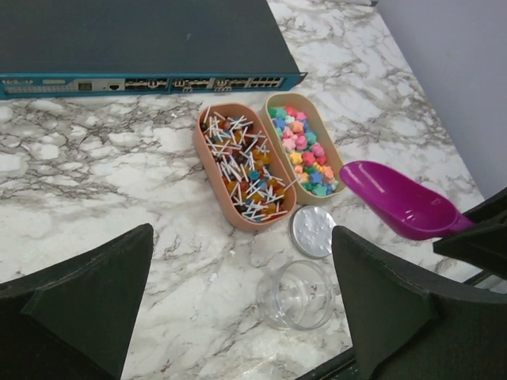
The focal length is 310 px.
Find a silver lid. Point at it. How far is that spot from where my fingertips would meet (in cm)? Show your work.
Where the fingertips would meet: pixel (242, 233), depth ≈ 14.9 cm
Silver lid: pixel (313, 231), depth ≈ 47.3 cm
Forward = object depth - fingertip depth = 47.3 - 14.9 = 32.4 cm
Right of the fingertips ≈ 9.4 cm
Down from the fingertips ≈ 3.9 cm
Straight-line distance = sqrt(forward^2 + right^2 + down^2) = sqrt(32.4^2 + 9.4^2 + 3.9^2) = 34.0 cm
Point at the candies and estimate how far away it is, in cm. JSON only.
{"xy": [305, 153], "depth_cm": 49.4}
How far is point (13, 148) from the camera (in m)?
0.36
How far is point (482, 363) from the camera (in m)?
0.06
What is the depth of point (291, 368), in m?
0.39
